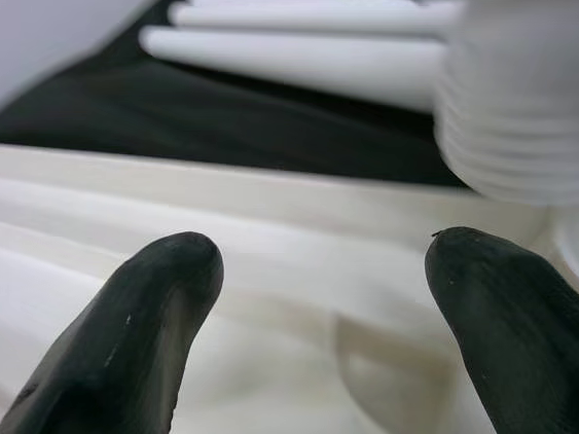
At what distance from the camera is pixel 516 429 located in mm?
68

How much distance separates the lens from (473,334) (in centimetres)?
8.0

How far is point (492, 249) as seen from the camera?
0.258 ft

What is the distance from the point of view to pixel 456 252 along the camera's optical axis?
0.284ft

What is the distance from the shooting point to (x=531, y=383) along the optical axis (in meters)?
0.06

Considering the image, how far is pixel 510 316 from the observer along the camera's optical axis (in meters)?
0.07

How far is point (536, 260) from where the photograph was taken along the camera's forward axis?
73mm

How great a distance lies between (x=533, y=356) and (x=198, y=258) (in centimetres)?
6.2

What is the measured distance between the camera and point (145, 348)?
0.06m

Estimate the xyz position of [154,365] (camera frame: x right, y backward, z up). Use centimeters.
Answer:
(-2.0, -6.4, -2.3)

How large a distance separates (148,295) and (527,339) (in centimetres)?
6.0

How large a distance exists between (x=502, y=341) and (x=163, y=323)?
0.06 metres

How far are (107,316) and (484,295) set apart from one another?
0.207 ft

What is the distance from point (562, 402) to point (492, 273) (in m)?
0.02

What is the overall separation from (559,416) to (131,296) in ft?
0.21

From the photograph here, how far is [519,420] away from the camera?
0.219 ft

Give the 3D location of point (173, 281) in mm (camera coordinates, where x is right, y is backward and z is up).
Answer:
(-21, -76, -12)

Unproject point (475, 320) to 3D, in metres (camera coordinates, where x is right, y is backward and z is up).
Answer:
(0.035, -0.079, -0.019)
